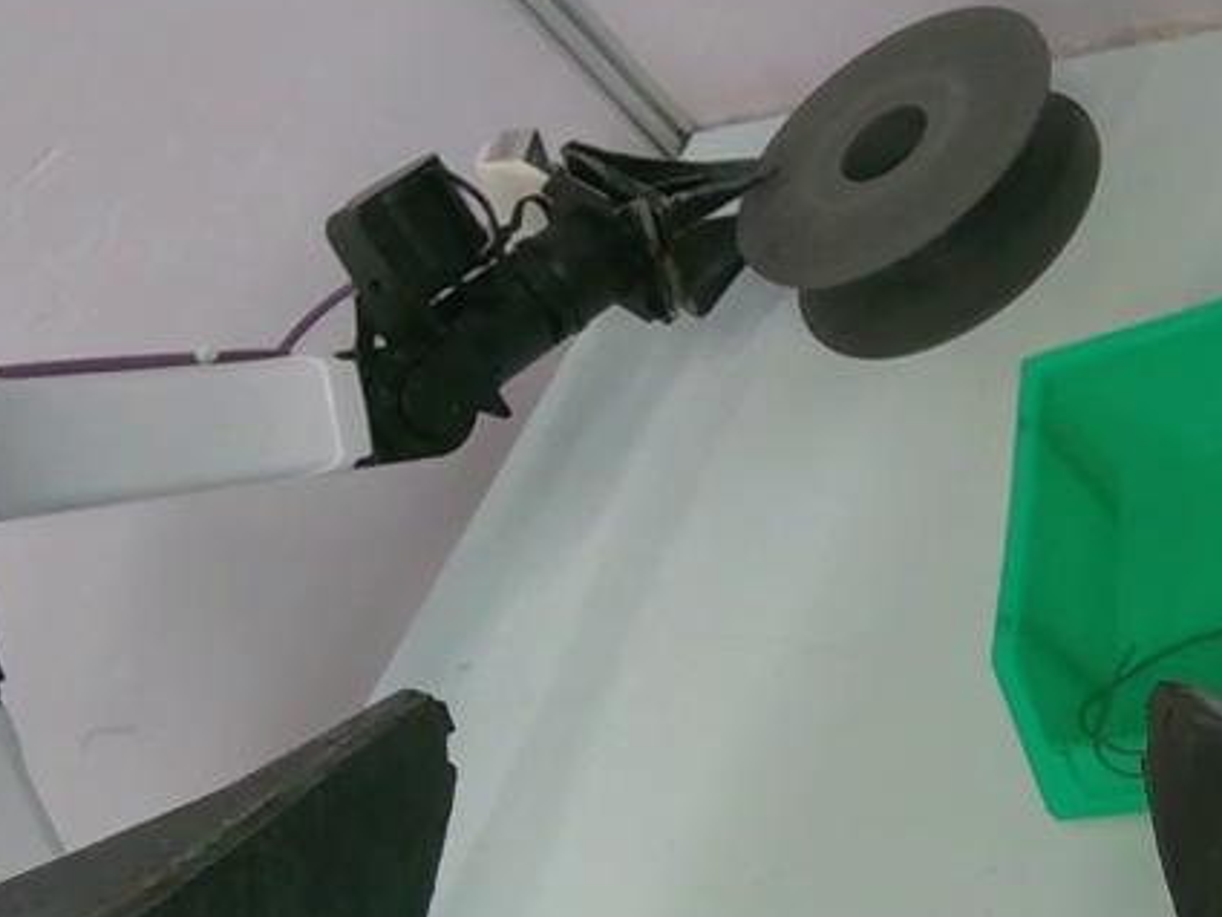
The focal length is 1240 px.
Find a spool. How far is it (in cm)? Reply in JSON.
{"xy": [912, 214], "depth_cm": 63.0}
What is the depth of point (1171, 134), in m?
0.644
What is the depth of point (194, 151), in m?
0.789
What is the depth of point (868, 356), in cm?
70.3
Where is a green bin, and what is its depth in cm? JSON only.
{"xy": [1183, 555], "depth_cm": 50.7}
